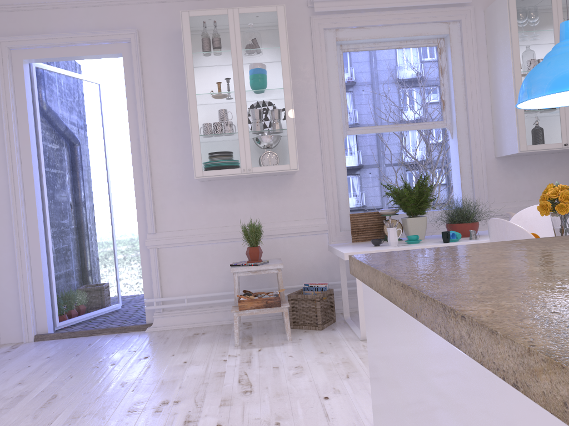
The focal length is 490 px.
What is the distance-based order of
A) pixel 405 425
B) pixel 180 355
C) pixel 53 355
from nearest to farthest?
1. pixel 405 425
2. pixel 180 355
3. pixel 53 355

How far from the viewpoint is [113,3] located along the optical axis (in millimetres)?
4162

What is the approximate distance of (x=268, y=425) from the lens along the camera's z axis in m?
2.20

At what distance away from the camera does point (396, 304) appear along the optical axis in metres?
0.80

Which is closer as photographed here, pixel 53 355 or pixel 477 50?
pixel 53 355

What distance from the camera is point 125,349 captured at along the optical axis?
3.67 m

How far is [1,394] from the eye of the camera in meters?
2.91

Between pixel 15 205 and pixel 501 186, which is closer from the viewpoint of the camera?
pixel 15 205

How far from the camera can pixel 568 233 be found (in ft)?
8.06

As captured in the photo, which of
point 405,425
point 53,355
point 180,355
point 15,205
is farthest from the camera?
point 15,205

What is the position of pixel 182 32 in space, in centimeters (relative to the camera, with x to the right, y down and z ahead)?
(-79, -141, 383)

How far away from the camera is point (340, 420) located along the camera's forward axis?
2.18 meters

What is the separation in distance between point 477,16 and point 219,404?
153 inches

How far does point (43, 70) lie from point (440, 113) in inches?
144

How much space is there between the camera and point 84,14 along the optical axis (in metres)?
4.16

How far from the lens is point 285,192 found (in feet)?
14.0

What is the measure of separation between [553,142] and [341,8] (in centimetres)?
207

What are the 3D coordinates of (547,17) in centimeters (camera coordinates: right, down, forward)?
(214, -159, 400)

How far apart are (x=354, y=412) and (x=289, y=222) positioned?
7.26 feet

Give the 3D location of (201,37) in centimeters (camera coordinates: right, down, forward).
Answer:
(-65, -137, 383)

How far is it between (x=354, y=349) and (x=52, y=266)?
2827 mm

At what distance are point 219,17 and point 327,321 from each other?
8.29ft
